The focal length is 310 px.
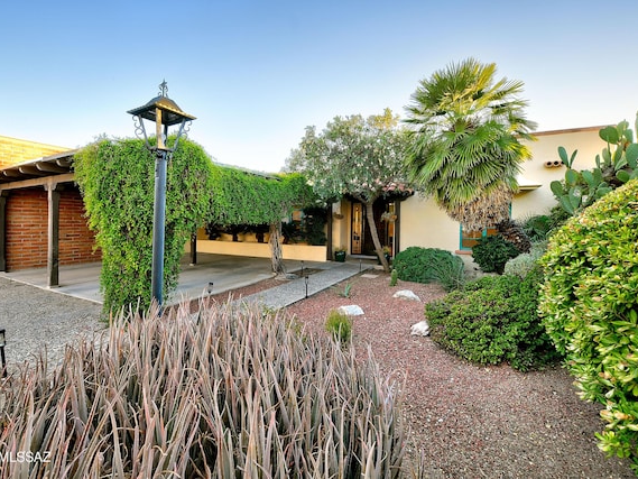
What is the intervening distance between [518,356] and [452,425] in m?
1.54

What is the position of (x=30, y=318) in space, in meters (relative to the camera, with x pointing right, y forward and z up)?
(-4.99, 5.19, -1.36)

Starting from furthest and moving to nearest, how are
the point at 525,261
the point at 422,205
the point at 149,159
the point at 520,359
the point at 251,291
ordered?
the point at 422,205
the point at 251,291
the point at 525,261
the point at 149,159
the point at 520,359

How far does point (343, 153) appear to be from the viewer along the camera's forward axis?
814 centimetres

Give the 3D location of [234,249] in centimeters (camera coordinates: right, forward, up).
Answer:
(-405, 1461, -48)

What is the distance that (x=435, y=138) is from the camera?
691cm

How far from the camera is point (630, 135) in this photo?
15.1ft

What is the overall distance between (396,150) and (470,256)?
4791mm

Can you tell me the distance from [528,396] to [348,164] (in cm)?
632

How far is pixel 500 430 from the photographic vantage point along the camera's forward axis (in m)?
2.61

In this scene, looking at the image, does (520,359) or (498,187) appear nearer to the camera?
(520,359)

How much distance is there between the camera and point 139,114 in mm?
3711

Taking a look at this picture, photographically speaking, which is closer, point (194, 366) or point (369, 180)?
point (194, 366)

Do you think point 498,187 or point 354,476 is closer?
point 354,476

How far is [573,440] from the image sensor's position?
8.17 feet

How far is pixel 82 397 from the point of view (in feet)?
4.20

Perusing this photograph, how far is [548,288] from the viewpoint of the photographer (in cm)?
275

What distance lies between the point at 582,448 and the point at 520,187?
8886mm

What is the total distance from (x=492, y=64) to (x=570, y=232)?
5.41m

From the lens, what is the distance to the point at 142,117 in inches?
148

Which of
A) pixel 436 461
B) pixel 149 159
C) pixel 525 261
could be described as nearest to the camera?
pixel 436 461

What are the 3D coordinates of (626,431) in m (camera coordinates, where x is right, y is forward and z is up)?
(1.63, 1.67, -1.02)

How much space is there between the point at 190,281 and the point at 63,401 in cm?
787
